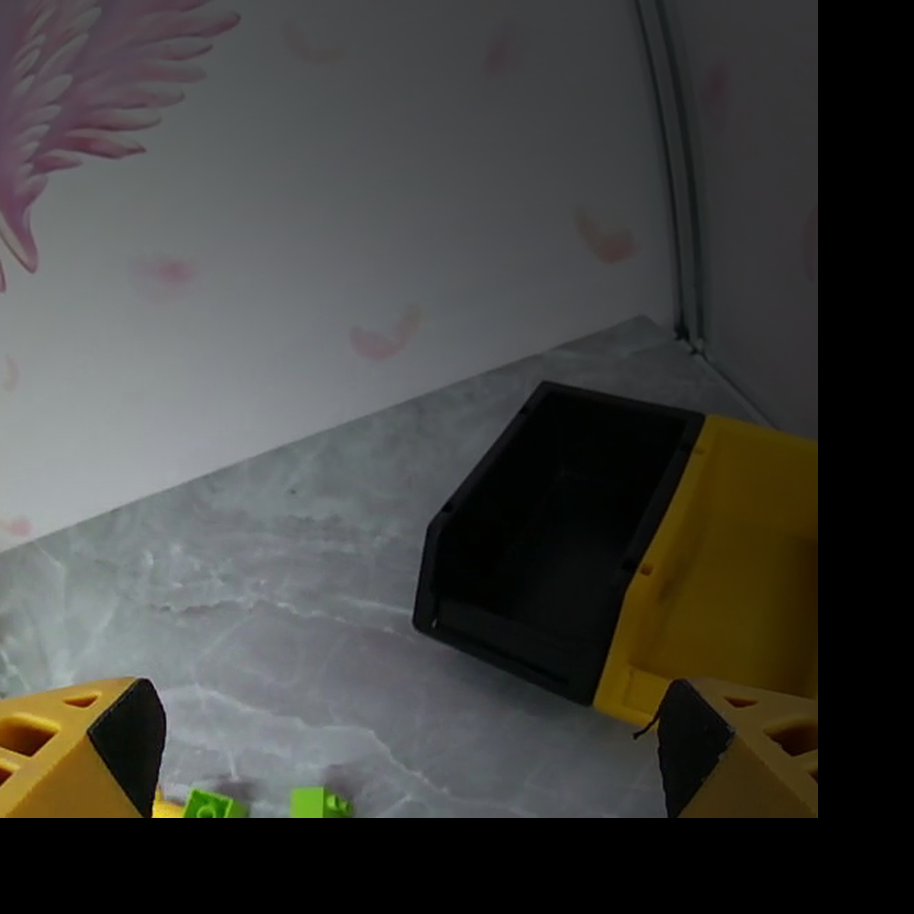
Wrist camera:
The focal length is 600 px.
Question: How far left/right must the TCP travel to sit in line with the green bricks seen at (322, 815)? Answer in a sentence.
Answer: The off-center distance of the green bricks seen at (322, 815) from the gripper centerline is 1.8 inches left.

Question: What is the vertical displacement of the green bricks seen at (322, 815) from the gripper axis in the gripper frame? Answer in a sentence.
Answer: To line the gripper up with the green bricks seen at (322, 815) in its own frame, it must move 8.2 inches down.

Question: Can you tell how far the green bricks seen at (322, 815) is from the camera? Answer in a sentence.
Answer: Judging by eye, the green bricks seen at (322, 815) are 10.0 inches from the camera.

